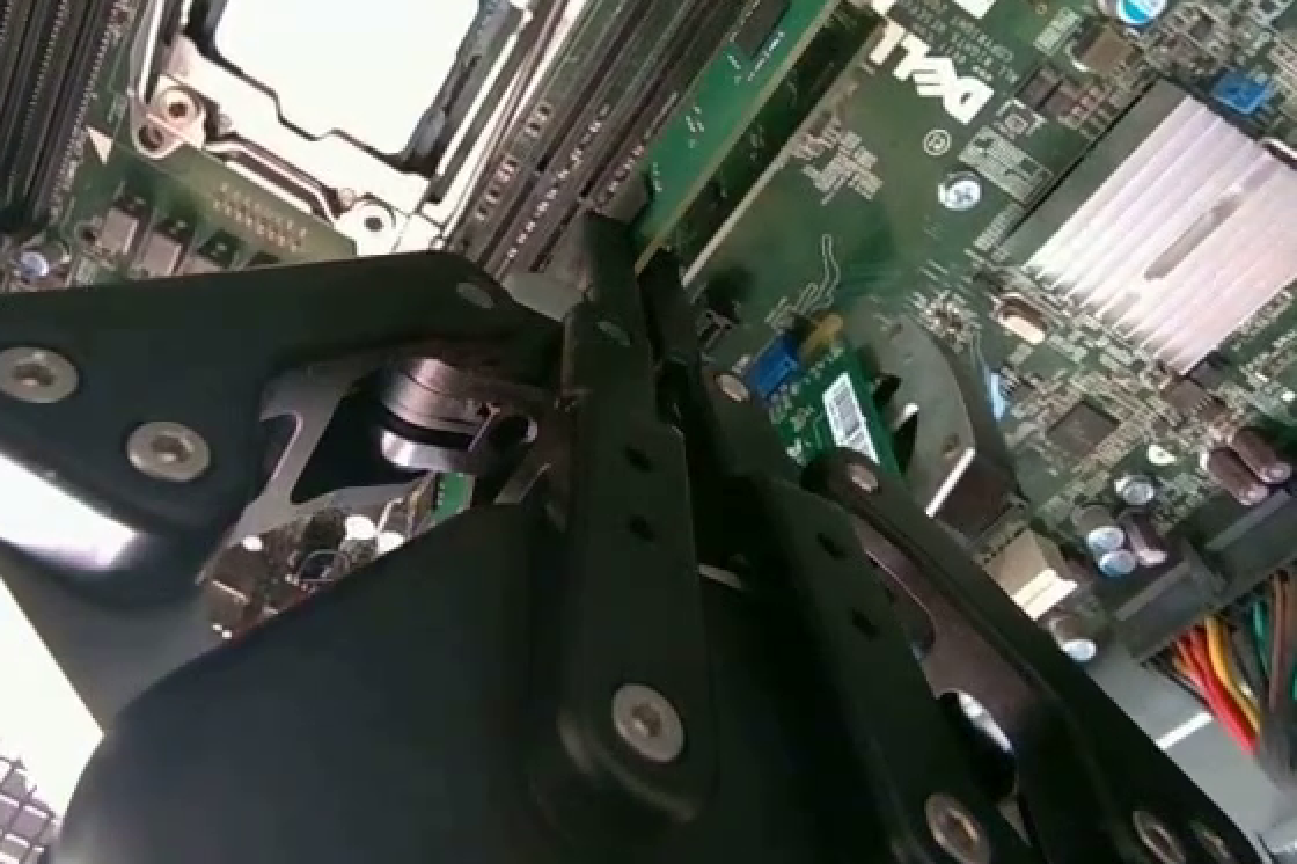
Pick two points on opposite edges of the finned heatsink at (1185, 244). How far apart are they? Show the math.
Real size ~ 4.5 cm
Endpoints: (1091, 155), (1256, 311)
Apparent size = sqrt((1256 - 1091)**2 + (311 - 155)**2) = 227 px
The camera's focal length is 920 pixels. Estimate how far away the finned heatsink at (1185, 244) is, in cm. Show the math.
Depth = focal length * real size / apparent size = 920 * 4.5 / 227 = 18.2 cm
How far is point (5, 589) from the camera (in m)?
0.07
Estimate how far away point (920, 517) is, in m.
0.12
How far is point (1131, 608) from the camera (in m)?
0.21
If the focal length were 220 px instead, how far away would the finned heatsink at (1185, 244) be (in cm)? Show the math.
Depth = focal length * real size / apparent size = 220 * 4.5 / 227 = 4.4 cm
